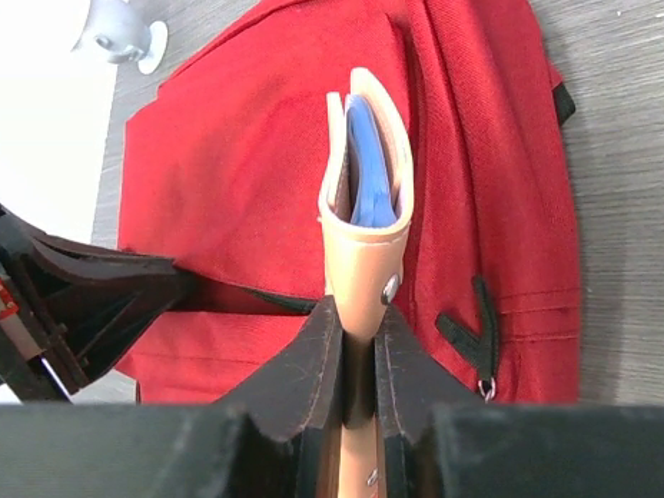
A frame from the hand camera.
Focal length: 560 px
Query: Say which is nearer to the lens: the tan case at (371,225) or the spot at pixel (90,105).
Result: the tan case at (371,225)
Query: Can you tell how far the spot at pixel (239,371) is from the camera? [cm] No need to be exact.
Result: 30 cm
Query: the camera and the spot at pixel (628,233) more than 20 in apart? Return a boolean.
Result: false
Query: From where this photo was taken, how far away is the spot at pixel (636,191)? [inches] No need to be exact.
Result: 10 in
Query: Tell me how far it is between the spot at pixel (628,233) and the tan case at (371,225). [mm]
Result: 202 mm
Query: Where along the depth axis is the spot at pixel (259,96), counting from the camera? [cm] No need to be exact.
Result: 33 cm
